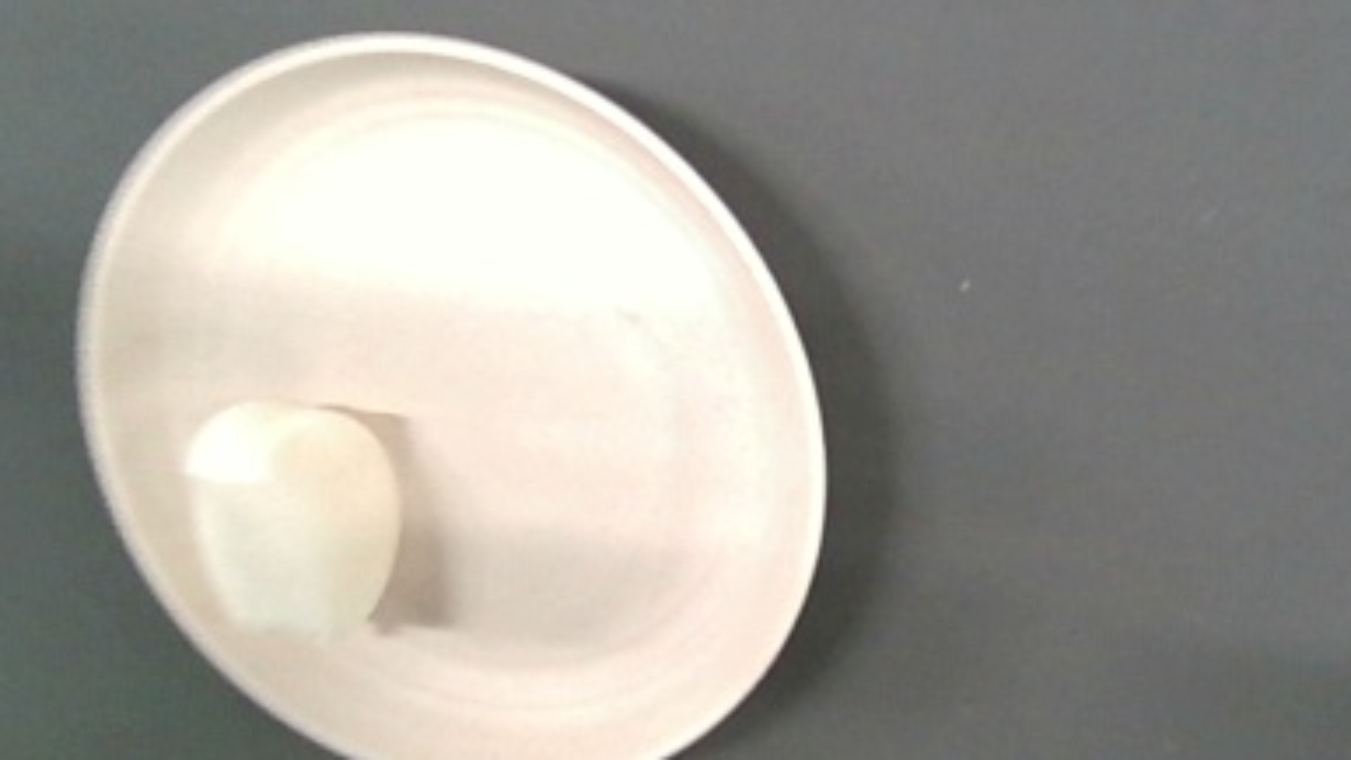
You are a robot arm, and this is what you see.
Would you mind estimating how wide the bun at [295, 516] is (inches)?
Approx. 2.0 in

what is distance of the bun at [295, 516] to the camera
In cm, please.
Approx. 34.7 cm

